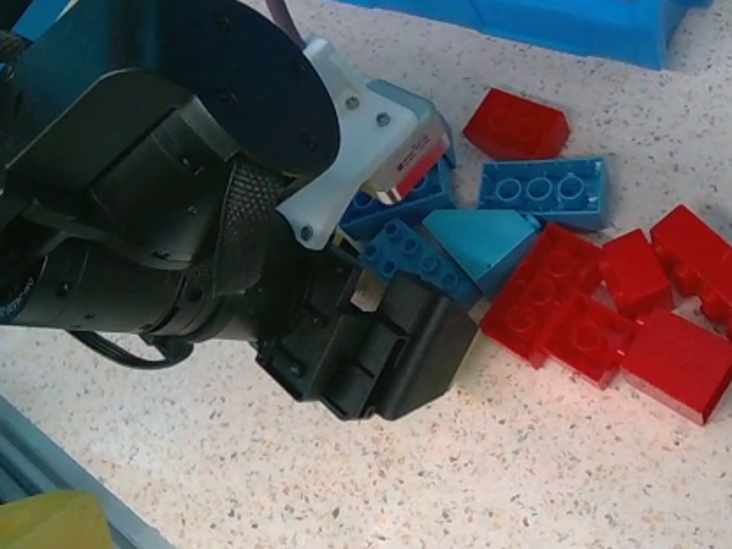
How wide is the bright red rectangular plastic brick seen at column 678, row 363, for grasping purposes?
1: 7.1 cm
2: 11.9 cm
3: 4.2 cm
3
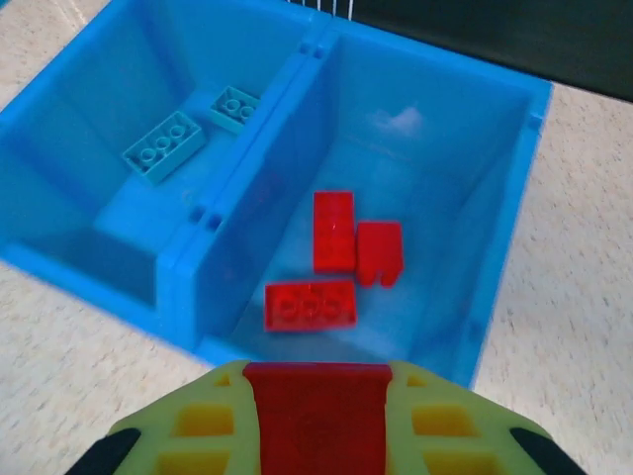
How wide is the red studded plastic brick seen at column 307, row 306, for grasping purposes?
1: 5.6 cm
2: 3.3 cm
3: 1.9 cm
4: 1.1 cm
2
